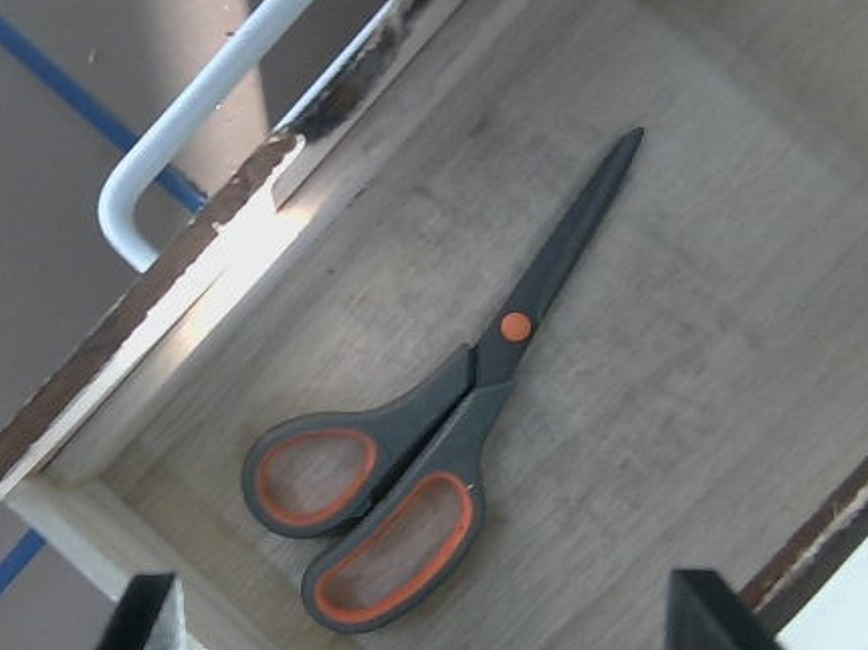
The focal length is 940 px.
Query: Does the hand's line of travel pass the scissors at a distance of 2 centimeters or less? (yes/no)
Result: no
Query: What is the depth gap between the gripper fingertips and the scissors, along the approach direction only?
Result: 16.7 centimeters
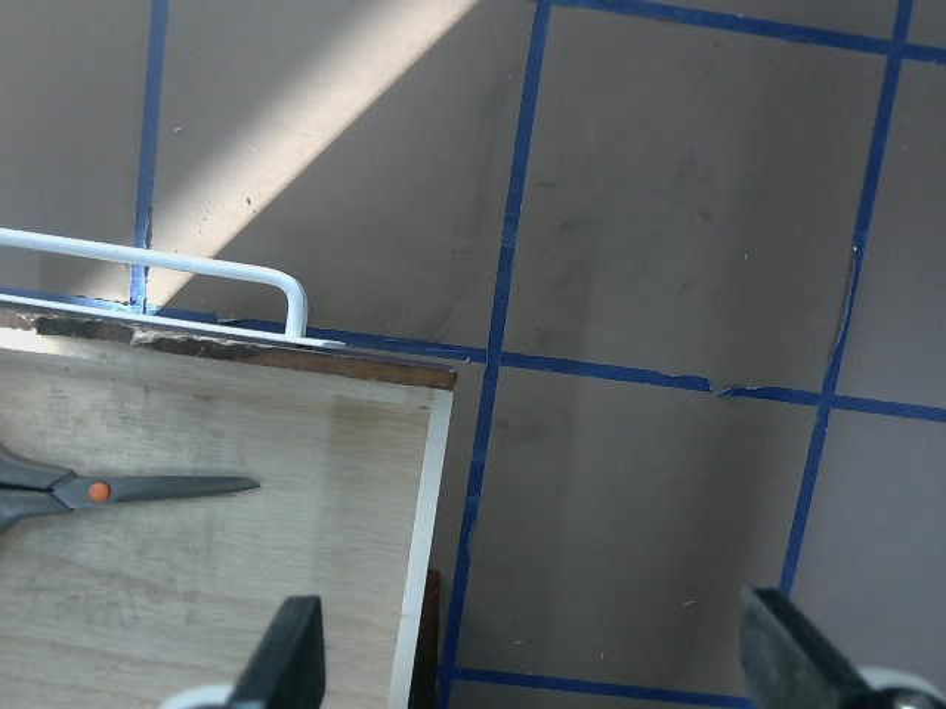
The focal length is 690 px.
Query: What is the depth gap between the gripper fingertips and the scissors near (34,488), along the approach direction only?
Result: 18.1 centimeters
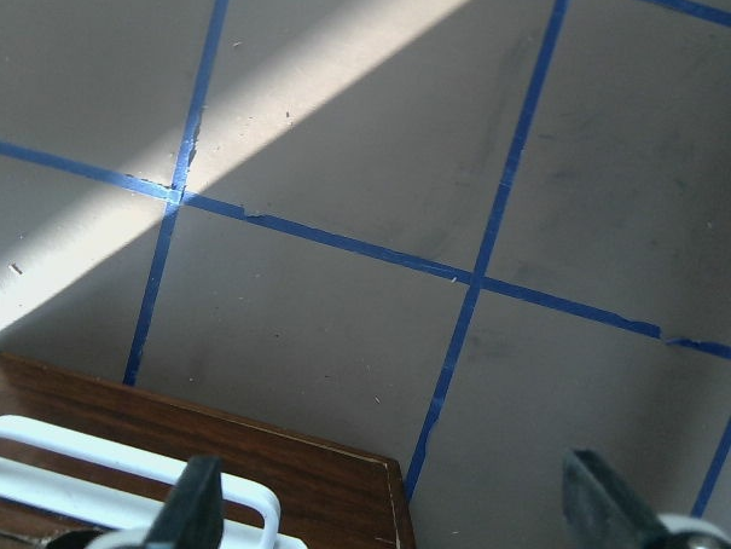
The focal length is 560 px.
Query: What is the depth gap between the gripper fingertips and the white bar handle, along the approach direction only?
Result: 12.0 centimeters
